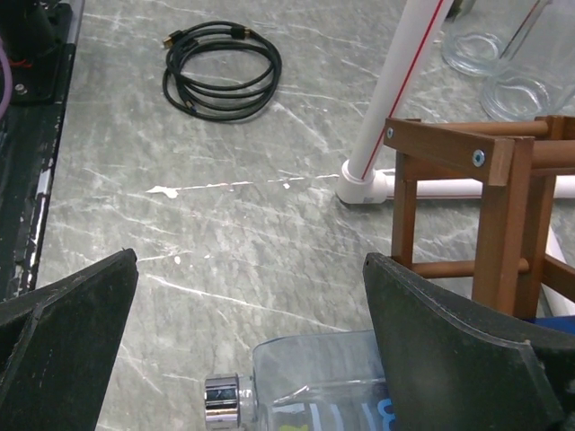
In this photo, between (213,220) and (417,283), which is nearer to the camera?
(417,283)

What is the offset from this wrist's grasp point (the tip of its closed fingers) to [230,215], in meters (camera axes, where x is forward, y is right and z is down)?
(0.261, -0.045, -0.019)

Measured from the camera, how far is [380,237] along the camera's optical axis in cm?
41.2

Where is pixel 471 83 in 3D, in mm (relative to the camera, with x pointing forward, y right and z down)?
(548, 251, -182)

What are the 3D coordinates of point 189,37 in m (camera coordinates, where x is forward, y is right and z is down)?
(0.531, -0.137, -0.248)

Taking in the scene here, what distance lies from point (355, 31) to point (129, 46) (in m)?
0.328

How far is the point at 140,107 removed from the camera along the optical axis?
18.66 inches

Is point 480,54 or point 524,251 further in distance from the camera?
point 480,54

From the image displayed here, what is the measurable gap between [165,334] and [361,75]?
41.1 centimetres

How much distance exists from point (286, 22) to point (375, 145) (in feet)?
1.123

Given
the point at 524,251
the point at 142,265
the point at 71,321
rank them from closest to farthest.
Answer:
1. the point at 71,321
2. the point at 524,251
3. the point at 142,265

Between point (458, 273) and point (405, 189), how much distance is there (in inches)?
3.24

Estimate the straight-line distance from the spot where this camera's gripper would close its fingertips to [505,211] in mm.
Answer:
116

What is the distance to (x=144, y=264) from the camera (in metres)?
0.372

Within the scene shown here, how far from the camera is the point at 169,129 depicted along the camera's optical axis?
18.11 inches

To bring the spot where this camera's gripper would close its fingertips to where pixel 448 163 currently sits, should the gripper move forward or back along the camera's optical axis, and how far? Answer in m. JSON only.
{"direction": "forward", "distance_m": 0.056}

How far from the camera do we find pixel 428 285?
0.109 metres

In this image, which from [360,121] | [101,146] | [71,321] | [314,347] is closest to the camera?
[71,321]

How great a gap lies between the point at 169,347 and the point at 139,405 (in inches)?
1.99

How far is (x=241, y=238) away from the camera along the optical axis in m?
0.397

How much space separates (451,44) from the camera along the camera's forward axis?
58.4 cm

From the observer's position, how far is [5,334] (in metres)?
0.072

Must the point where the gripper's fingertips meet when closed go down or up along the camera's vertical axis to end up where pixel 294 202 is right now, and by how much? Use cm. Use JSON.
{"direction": "up", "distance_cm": 3.2}

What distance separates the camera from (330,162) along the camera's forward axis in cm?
45.6

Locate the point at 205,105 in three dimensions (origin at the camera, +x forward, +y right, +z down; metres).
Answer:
(0.473, -0.102, -0.135)

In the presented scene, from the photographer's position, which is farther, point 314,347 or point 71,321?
point 314,347

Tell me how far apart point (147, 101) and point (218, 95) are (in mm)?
92
